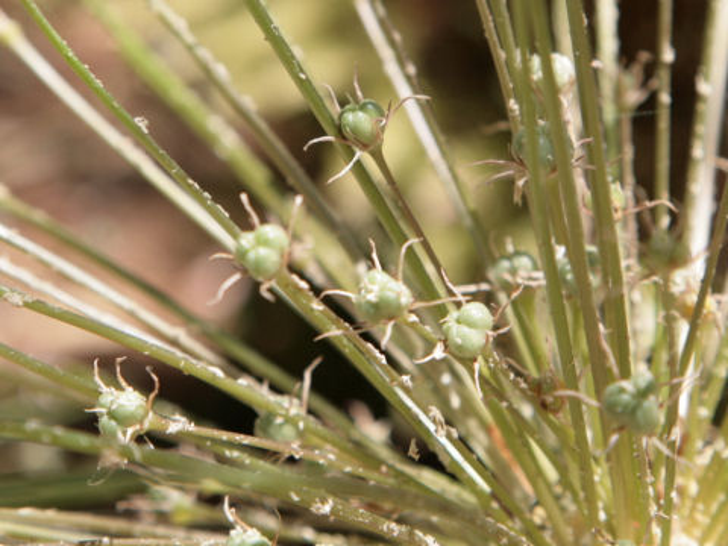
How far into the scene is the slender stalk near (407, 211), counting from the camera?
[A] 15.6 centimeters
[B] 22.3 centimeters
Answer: A
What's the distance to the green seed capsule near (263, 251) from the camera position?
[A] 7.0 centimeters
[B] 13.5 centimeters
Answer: B
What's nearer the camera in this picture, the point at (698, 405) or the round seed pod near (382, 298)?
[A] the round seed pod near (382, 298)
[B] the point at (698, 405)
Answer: A
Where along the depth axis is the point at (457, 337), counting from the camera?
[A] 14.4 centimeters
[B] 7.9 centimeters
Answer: A
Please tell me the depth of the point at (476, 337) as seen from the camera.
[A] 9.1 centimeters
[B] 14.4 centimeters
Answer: B
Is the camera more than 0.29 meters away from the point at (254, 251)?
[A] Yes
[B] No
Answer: B
